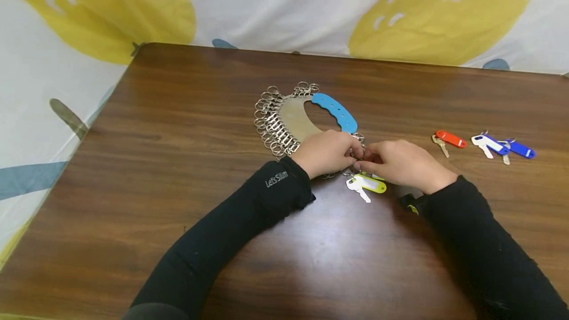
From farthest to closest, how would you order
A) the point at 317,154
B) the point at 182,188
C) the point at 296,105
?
the point at 296,105 > the point at 182,188 > the point at 317,154

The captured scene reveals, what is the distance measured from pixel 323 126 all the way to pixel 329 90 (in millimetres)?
105

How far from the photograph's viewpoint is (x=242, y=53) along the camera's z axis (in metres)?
0.543

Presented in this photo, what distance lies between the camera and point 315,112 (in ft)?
1.505

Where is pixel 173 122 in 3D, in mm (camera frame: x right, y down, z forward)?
(-224, -83, 447)

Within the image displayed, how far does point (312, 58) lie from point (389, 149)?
1.092 ft

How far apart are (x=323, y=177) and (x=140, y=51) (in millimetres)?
543

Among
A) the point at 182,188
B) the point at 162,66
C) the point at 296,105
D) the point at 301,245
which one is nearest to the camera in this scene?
the point at 301,245

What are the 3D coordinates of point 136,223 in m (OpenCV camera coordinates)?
(-0.238, 0.108, 0.358)

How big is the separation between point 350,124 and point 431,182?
0.641ft

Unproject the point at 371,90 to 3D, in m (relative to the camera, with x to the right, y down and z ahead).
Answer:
(0.180, -0.170, 0.495)

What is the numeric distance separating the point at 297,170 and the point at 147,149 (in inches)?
11.67

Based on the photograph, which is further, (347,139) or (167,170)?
(167,170)

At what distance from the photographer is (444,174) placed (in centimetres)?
29.4

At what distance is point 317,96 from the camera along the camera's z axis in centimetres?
47.7

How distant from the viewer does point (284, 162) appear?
316 millimetres

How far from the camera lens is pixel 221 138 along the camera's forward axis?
42.6cm

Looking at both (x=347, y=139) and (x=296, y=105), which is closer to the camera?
(x=347, y=139)

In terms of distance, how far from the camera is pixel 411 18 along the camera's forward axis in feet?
1.427

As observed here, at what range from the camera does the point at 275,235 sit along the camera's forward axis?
1.155 ft

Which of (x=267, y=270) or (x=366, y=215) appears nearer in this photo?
(x=267, y=270)

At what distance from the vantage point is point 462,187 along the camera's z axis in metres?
0.289

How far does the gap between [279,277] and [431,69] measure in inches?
23.14
